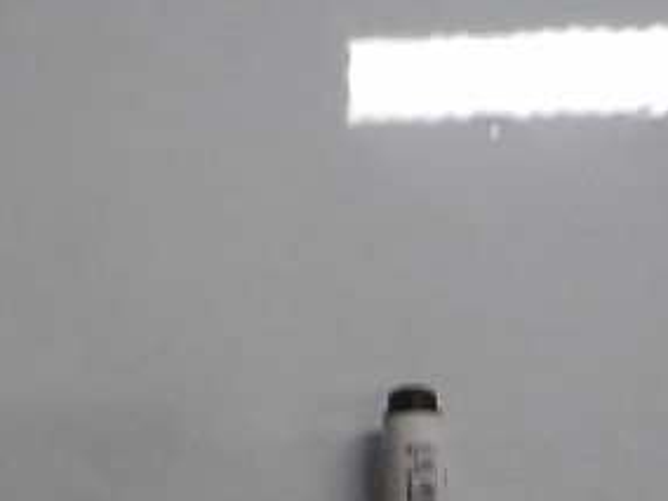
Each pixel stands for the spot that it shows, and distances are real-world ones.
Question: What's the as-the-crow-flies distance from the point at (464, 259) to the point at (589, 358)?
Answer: 4.6 centimeters

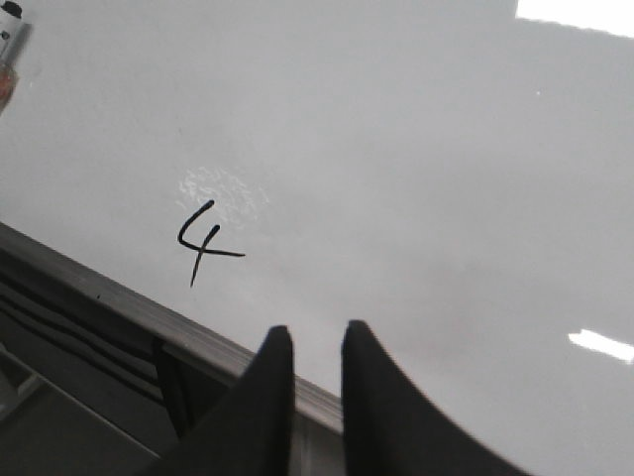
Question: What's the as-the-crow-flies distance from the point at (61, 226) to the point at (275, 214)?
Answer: 18.7 centimeters

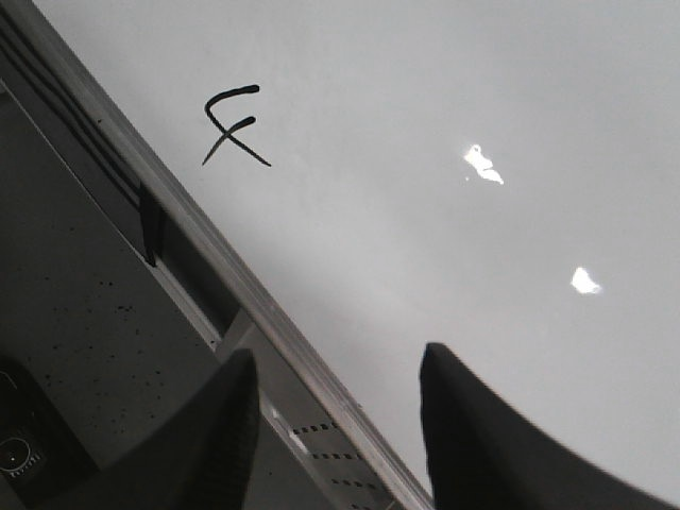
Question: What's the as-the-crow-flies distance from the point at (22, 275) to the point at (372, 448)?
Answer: 100.6 centimeters

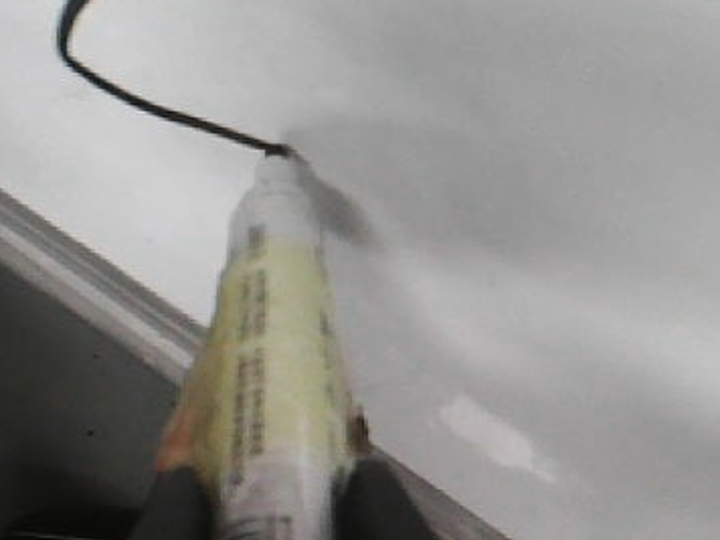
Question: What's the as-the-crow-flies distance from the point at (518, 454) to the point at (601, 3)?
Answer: 8.9 centimeters

